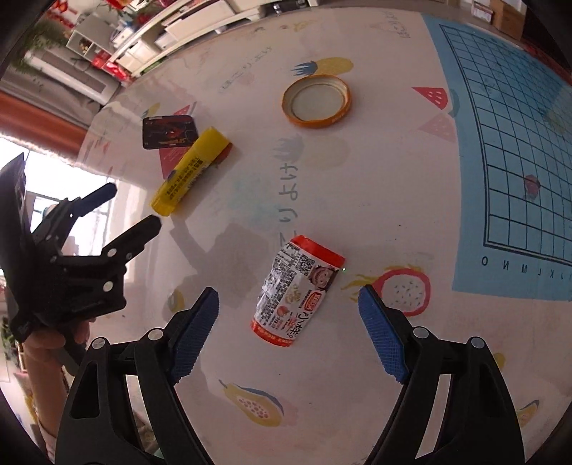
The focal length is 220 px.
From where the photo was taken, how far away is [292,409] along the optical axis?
5.32 inches

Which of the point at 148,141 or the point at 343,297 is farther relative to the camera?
the point at 148,141

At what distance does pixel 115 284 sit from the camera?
0.103 metres

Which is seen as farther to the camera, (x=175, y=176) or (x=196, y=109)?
(x=196, y=109)

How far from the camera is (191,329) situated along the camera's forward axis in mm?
78

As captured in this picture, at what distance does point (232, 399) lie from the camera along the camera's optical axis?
0.153m

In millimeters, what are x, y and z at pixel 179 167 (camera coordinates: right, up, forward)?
(-99, 59, 174)

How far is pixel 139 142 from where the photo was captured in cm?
26.1

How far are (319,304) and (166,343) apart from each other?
10.3cm

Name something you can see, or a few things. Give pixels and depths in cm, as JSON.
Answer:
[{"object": "red-and-white wrapper", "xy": [296, 290], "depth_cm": 13.4}]

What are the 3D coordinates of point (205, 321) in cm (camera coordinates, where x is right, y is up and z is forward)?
(-4.0, -4.2, 9.3)

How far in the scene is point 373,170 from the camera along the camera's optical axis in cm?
14.3

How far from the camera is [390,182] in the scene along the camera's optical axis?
0.453 ft

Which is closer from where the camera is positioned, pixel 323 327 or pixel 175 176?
pixel 323 327

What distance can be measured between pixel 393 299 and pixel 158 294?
0.721ft

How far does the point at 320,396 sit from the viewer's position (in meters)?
0.131

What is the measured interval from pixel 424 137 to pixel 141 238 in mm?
221

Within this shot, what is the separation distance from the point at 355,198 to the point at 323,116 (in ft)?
0.249
